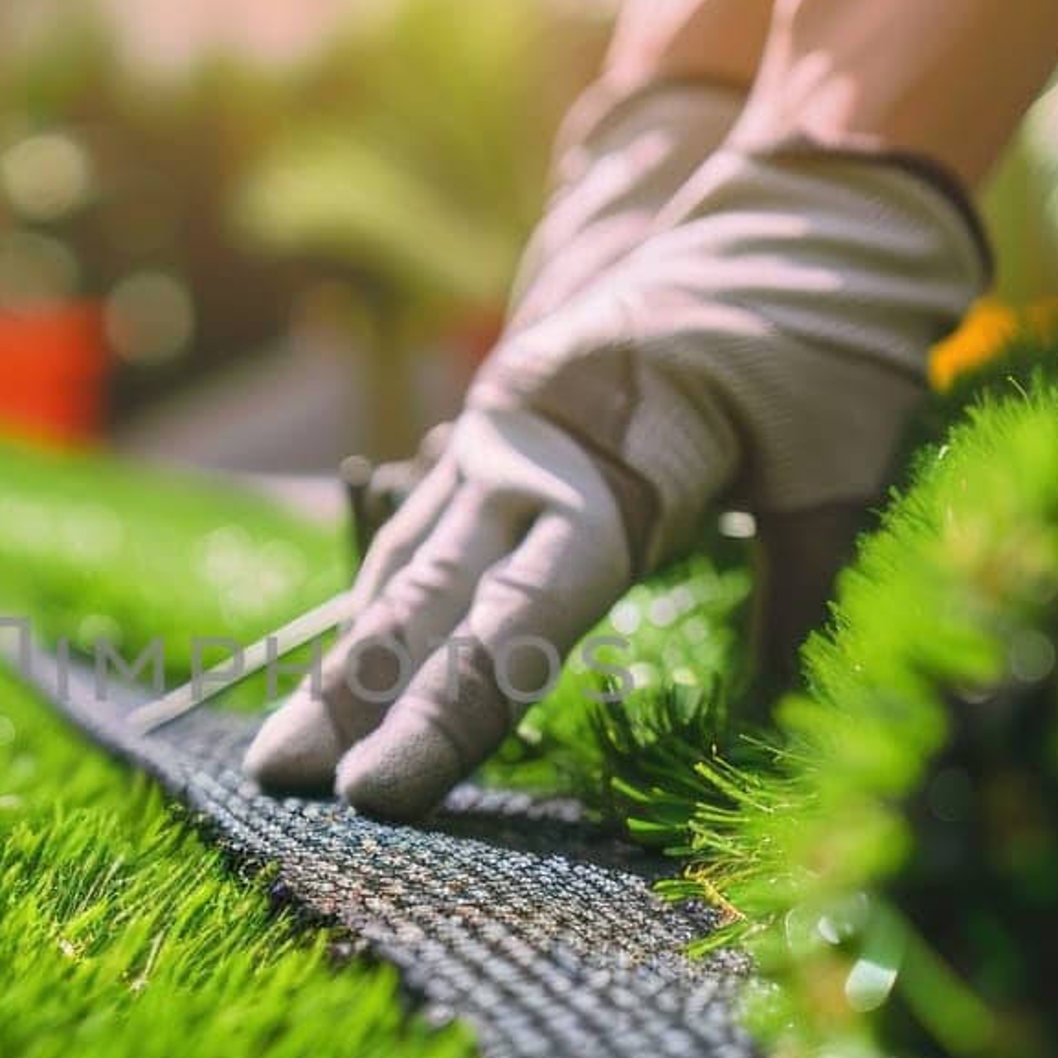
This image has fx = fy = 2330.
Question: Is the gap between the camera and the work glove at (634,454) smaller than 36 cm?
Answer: no

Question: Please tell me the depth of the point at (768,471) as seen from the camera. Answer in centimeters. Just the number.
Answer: 47.7

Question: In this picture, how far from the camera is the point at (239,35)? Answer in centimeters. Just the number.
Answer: 286.1

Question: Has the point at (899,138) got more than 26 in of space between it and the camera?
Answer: no

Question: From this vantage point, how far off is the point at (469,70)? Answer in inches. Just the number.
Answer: 102.7

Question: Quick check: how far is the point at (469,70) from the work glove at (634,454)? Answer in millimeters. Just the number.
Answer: 2235

